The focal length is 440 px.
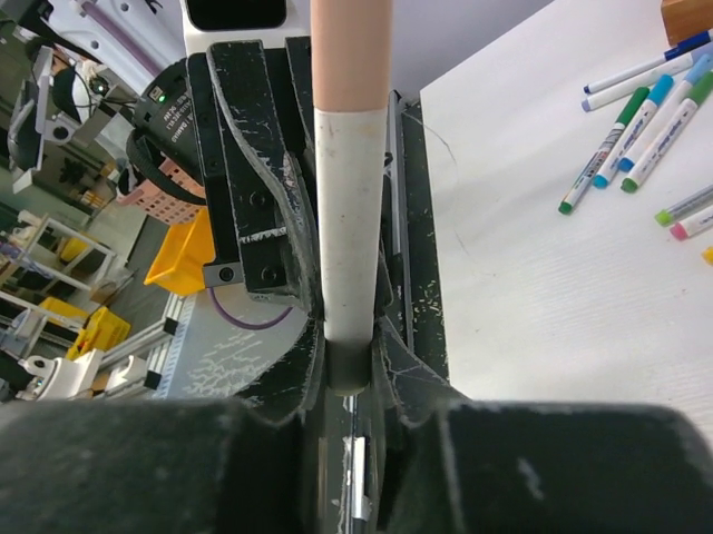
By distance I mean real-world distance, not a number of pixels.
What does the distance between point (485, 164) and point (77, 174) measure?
5344mm

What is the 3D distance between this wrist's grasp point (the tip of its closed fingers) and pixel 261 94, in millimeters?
87

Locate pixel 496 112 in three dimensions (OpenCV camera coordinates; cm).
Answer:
(17.3, -19.3, 53.5)

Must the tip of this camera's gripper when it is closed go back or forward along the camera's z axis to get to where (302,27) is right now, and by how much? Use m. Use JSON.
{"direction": "forward", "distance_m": 0.042}

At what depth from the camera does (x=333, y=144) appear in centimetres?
7.6

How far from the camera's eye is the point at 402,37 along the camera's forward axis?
66.7cm

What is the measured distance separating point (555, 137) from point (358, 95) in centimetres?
45.1

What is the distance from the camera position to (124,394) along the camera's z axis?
2.541 feet

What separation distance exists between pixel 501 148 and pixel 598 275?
0.21 meters

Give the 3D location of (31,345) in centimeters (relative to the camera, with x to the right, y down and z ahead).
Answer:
(-233.3, 55.4, 309.3)

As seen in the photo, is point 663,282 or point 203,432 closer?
point 203,432

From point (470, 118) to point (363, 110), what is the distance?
542 millimetres

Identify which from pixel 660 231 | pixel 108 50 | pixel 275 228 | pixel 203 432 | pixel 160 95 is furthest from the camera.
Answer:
pixel 660 231

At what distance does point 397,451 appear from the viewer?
48 mm

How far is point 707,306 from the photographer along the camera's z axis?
0.955 feet

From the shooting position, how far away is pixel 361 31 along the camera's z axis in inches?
2.49

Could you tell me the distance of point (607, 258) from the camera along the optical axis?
35.3 cm

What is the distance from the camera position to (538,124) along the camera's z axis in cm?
47.9

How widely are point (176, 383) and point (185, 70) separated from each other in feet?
1.95

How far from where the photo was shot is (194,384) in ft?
2.20

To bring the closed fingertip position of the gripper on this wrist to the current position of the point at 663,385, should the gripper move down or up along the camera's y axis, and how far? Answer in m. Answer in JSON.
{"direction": "down", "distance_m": 0.061}

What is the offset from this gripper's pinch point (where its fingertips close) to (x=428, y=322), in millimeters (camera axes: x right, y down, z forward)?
(77, 40, 307)

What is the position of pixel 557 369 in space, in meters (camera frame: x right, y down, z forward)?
(0.156, 0.079, 0.335)

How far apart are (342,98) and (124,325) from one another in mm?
3656

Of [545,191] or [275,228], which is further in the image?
[545,191]

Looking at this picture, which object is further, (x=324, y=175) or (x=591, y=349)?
(x=591, y=349)

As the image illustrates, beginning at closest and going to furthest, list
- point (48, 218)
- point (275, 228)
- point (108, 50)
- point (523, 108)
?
point (275, 228), point (108, 50), point (523, 108), point (48, 218)
